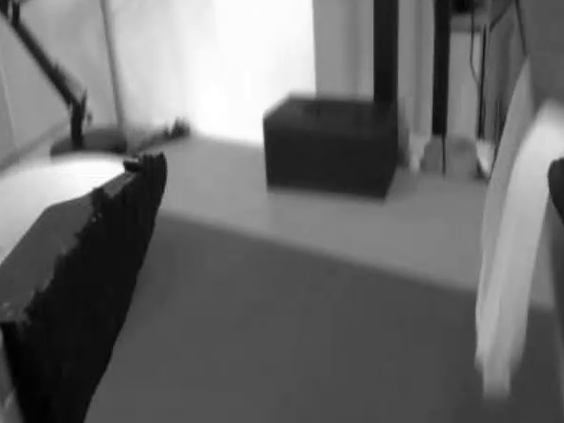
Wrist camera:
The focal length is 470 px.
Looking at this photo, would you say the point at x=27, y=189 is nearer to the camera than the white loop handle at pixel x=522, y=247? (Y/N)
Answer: N
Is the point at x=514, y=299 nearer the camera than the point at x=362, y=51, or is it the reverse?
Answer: the point at x=514, y=299
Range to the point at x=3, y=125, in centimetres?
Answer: 132.9 centimetres
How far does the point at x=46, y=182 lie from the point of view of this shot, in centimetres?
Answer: 66.5 centimetres
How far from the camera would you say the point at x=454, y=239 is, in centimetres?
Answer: 64.6 centimetres
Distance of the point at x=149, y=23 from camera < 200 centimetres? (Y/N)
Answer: Y
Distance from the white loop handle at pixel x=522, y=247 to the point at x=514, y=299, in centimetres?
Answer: 1.9 centimetres
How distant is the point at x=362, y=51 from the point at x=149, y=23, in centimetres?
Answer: 48.5 centimetres
